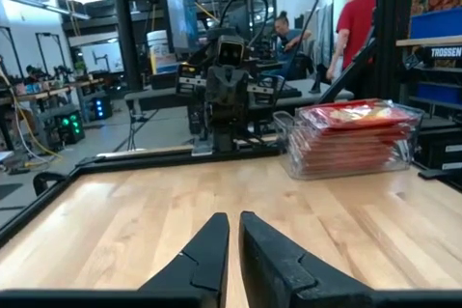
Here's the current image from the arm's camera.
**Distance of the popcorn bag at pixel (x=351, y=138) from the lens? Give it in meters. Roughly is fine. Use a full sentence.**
Along the camera's viewing axis, the popcorn bag at pixel (x=351, y=138) is 0.55 m out.

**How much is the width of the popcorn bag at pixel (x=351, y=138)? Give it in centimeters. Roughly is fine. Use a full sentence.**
Measured across, the popcorn bag at pixel (x=351, y=138) comes to 15 cm.

